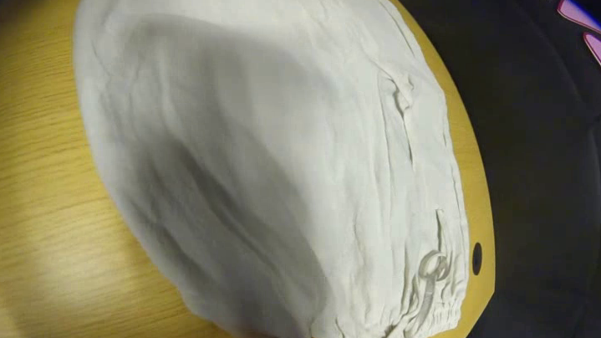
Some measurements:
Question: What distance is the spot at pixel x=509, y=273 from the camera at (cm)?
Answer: around 33.4 cm

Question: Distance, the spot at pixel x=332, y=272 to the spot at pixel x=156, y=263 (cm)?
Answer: around 9.6 cm

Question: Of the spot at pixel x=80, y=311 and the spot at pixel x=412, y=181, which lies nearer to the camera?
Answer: the spot at pixel x=80, y=311

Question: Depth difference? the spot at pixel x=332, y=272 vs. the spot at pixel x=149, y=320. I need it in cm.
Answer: around 5.7 cm

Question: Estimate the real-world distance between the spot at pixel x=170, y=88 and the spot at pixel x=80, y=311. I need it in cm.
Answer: around 12.5 cm

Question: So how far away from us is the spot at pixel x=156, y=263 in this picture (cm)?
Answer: around 9.6 cm

